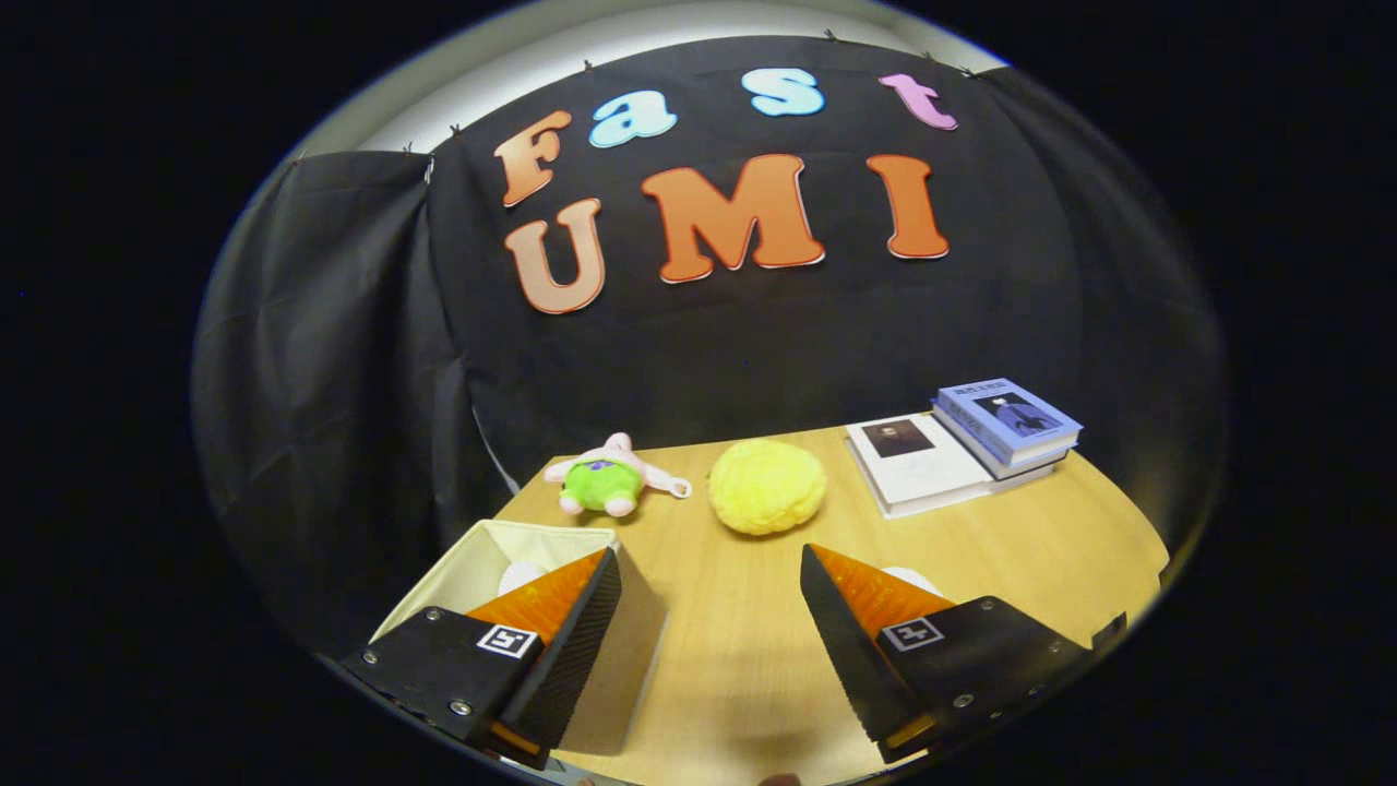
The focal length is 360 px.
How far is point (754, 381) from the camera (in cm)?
81.6
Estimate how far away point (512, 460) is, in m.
1.055
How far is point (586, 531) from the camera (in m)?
0.286
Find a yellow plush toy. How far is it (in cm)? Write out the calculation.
Pixel: (768, 473)
Edge pixels: (708, 486), (825, 486)
Apparent span = 825 − 708 = 117 px
Actual span ≈ 15.6 cm
Distance from the camera = focal length × actual span ÷ apparent span = 360 × 15.6 ÷ 117 = 48.0 cm
